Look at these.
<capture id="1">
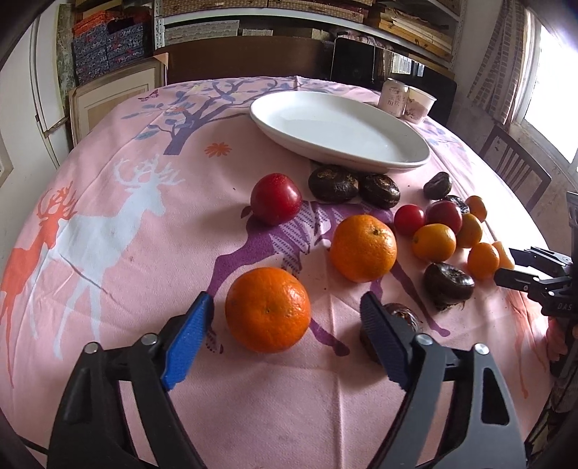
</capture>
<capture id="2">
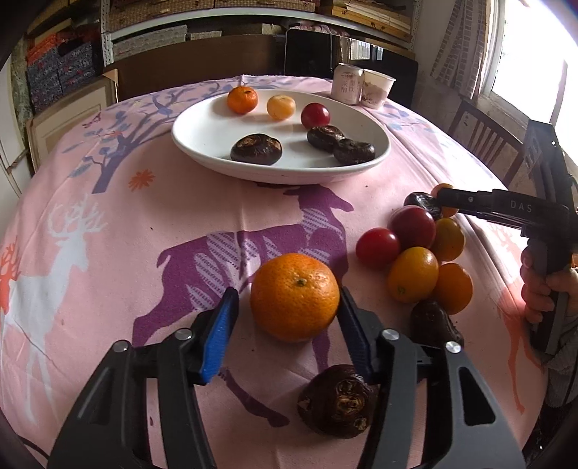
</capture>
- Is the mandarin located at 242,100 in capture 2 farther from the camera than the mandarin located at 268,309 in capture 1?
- yes
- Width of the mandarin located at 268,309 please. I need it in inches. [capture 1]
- about 1.7 inches
